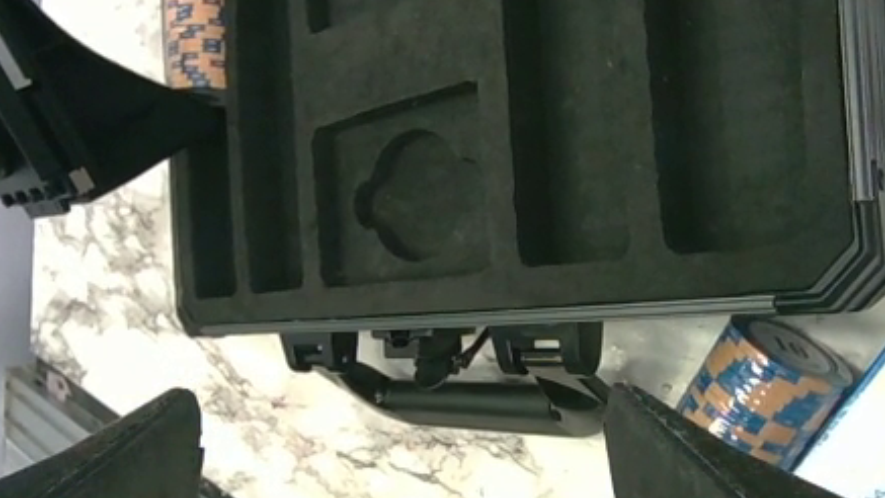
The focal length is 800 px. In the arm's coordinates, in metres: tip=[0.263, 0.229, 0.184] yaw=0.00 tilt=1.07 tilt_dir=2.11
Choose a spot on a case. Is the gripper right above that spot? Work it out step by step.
Case: pixel (564, 65)
Where the gripper would land: (713, 355)
Offset right in the image ≈ -0.048 m
Offset up in the image ≈ 0.099 m
Image right, in the arm's axes = (cos(yaw), sin(yaw)) = (cos(0.00), sin(0.00)) = (1.000, 0.000)
Image up, in the arm's axes = (-sin(yaw), cos(yaw)) = (0.000, 1.000)
Move = offset right · image right + offset up · image up = -0.048 · (1.000, 0.000) + 0.099 · (0.000, 1.000) = (-0.048, 0.099) m
New position = tip + move = (0.263, 0.229) + (-0.048, 0.099) = (0.215, 0.328) m
Distance to move = √((-0.048)² + 0.099²) = 0.110 m
Lined up (within 0.02 m)? 0.110 ≥ 0.02, so no
